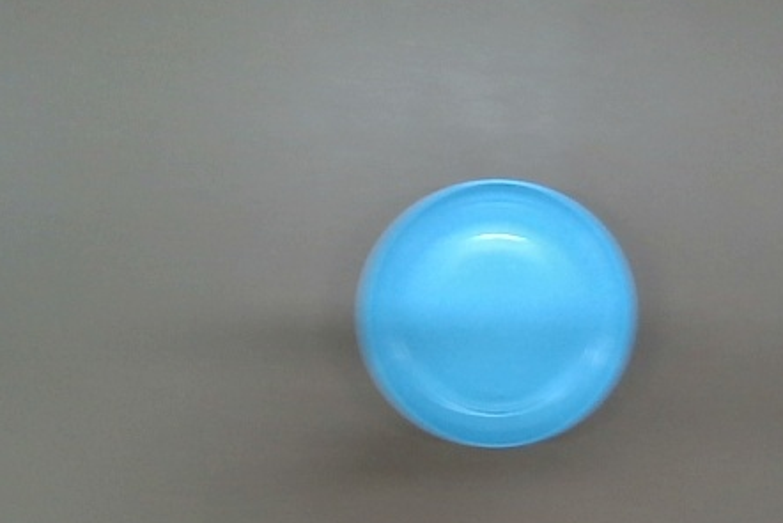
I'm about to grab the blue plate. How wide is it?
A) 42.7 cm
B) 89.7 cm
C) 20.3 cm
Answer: C
